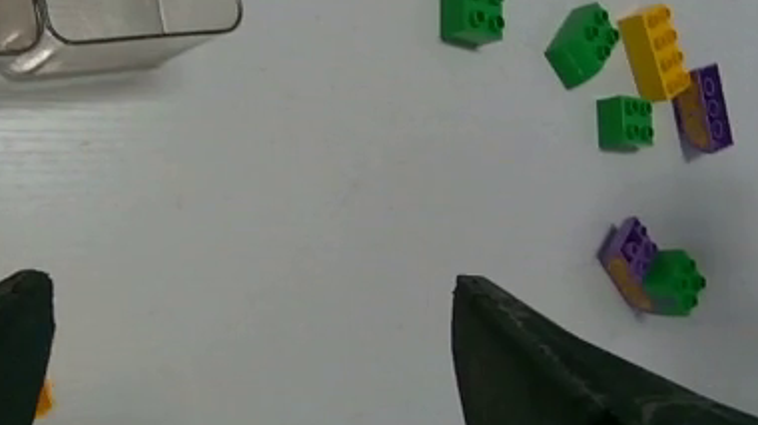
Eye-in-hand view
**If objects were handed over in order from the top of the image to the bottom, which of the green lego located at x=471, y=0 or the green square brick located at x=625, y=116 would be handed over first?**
the green lego

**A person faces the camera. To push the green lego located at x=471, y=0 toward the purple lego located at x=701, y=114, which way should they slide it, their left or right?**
left

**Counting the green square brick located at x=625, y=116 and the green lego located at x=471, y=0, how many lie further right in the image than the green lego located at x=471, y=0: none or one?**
one

